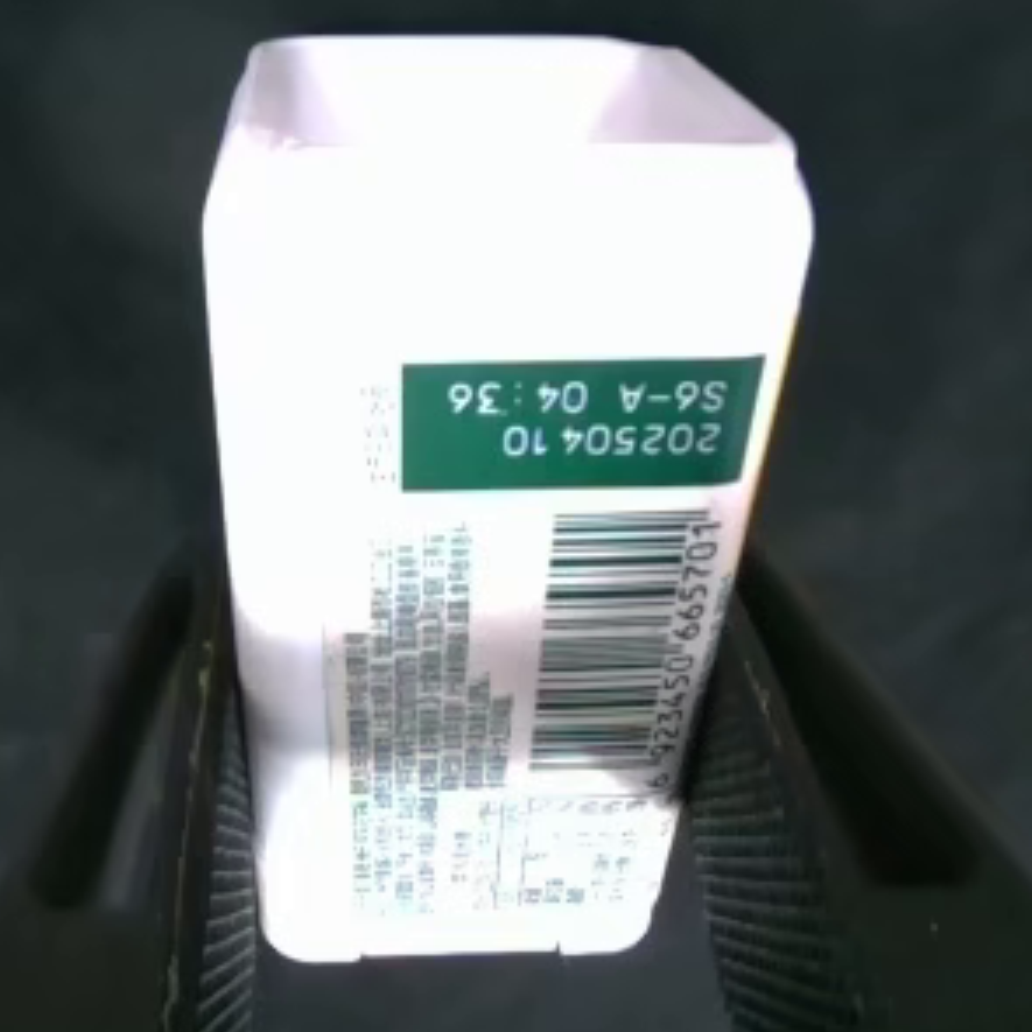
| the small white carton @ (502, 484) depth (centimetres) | 9 |
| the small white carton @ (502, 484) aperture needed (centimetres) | 4 |
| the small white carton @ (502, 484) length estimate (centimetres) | 9 |
